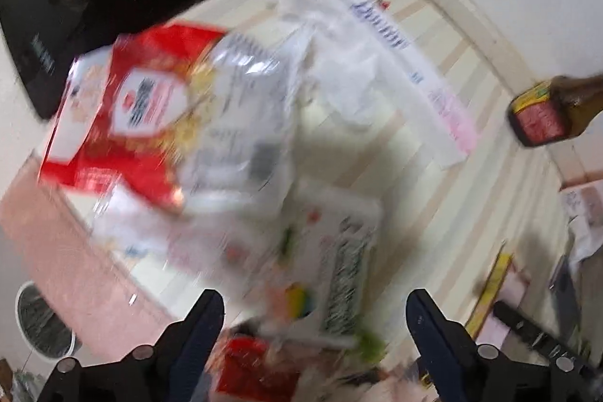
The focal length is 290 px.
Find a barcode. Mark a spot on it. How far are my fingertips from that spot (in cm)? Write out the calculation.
Where the fingertips would meet: pixel (312, 289), depth: about 13.1 cm
Barcode: pixel (264, 159), depth: about 20.0 cm
Forward = object depth - fingertip depth = 20.0 - 13.1 = 6.9 cm
Right of the fingertips: about -3.3 cm
Down from the fingertips: about -7.2 cm
Straight-line distance = sqrt(forward^2 + right^2 + down^2) = sqrt(6.9^2 + (-3.3)^2 + (-7.2)^2) = 10.5 cm
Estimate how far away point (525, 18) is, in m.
0.232
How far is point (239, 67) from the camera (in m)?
0.200
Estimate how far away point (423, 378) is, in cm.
23.7
